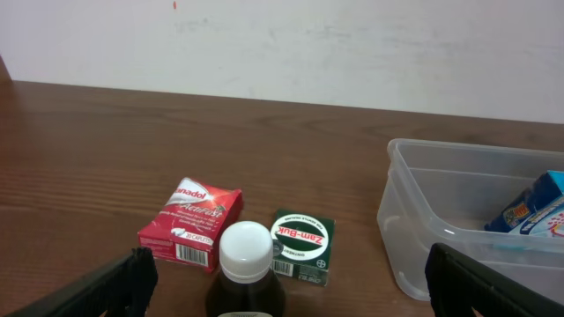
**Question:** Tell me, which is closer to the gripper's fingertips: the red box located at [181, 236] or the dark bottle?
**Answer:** the dark bottle

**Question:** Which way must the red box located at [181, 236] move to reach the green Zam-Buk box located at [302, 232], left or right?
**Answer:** right

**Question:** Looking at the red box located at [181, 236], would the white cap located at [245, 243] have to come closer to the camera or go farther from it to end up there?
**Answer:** farther

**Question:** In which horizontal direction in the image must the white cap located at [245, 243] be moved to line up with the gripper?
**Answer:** right

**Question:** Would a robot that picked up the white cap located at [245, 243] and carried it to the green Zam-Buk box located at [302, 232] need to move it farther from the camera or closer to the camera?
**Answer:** farther

